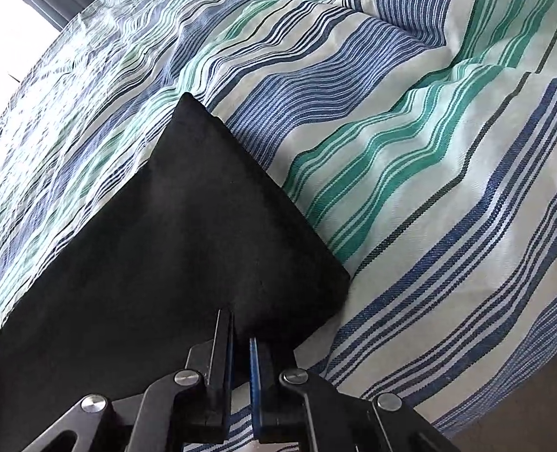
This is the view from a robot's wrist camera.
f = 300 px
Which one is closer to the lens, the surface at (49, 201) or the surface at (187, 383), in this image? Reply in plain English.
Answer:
Of the surface at (187, 383) and the surface at (49, 201), the one nearer the lens is the surface at (187, 383).
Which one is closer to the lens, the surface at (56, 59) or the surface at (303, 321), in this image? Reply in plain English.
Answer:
Of the surface at (303, 321) and the surface at (56, 59), the one nearer the lens is the surface at (303, 321).
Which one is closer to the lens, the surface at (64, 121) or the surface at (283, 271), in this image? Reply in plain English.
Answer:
Of the surface at (283, 271) and the surface at (64, 121), the one nearer the lens is the surface at (283, 271).
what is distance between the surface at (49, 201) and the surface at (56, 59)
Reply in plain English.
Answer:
A string stretched from the surface at (49, 201) to the surface at (56, 59) would measure 93.1 centimeters.
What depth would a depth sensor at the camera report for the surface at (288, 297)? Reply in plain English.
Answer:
The range from the camera to the surface at (288, 297) is 13.4 centimeters.
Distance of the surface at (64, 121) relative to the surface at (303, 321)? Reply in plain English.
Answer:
The distance from the surface at (303, 321) to the surface at (64, 121) is 48.2 centimeters.
